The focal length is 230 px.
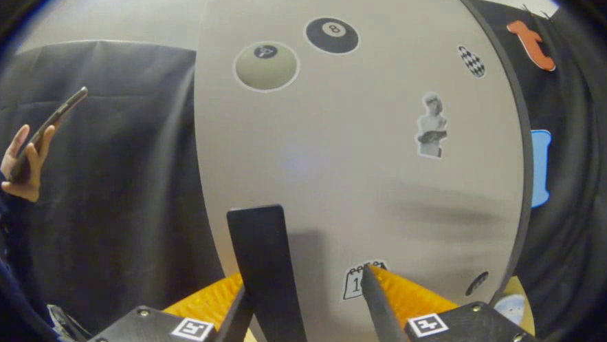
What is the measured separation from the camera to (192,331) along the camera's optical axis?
2.09 inches

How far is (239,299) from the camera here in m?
0.088

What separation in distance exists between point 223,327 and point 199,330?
0.042ft

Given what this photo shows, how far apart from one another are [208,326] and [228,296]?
0.032 m

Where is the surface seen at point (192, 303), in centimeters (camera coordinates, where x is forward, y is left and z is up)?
(7.8, 5.3, -7.0)

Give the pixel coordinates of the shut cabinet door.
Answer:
(362,153)

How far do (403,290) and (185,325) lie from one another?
10.1 cm

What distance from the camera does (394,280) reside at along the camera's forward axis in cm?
10.1

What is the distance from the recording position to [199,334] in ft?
0.171

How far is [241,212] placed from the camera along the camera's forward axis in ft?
0.337

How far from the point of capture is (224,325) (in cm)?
6.6

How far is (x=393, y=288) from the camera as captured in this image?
0.305 ft

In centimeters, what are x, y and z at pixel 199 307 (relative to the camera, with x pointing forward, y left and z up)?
(7.6, 4.9, -7.0)

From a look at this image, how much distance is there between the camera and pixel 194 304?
78 millimetres
